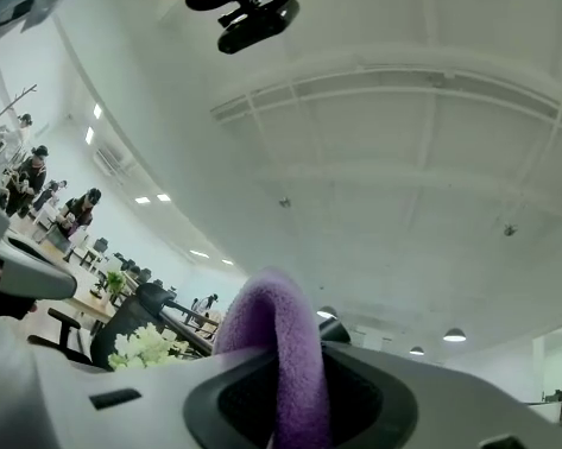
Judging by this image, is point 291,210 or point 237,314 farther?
point 291,210

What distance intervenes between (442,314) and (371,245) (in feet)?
11.082

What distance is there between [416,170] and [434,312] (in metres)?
4.363

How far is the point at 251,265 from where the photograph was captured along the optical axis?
12.464 ft

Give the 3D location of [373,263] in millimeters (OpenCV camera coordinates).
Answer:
(2068, 832, 3608)

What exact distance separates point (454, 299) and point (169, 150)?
646.3 cm

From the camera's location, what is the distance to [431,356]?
390.4 cm

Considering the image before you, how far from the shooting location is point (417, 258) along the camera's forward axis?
2.922m

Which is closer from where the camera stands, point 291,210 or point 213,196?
point 213,196

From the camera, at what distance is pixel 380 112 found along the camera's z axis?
178.5 centimetres

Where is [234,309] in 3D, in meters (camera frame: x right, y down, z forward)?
(-0.031, 0.053, 0.105)

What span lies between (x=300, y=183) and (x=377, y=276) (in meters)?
2.876

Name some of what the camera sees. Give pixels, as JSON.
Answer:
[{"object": "cloth", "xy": [289, 390]}]

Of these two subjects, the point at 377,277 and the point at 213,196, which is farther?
the point at 377,277

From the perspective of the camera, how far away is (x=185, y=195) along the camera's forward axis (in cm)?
258.7

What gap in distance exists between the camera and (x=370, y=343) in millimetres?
4835

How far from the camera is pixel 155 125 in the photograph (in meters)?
2.008

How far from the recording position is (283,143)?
8.814 feet
